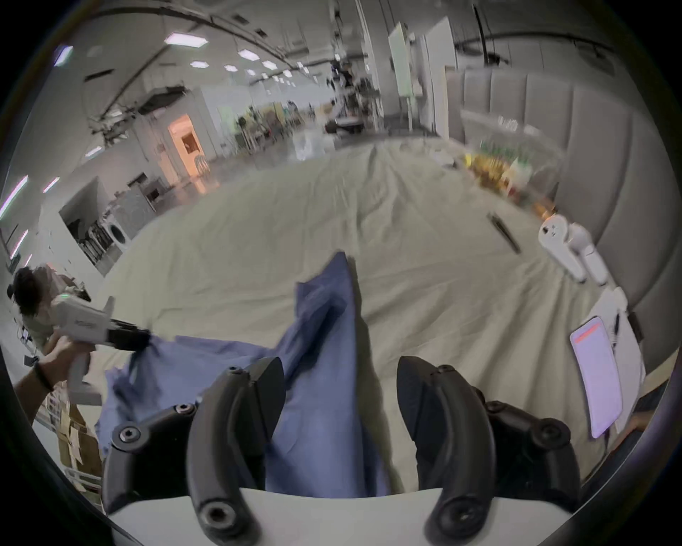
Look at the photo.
How much distance separates the camera from the point at (245,148)? Approximately 4942 millimetres
How much distance separates the camera from the point at (478,123)? Approximately 274 millimetres
How much distance separates the camera from the point at (230,148)? Approximately 5105 millimetres
How much distance separates the camera from the point at (320,251)? Approximately 324 millimetres
How much distance separates the camera from the point at (378,412)? Approximately 158 millimetres
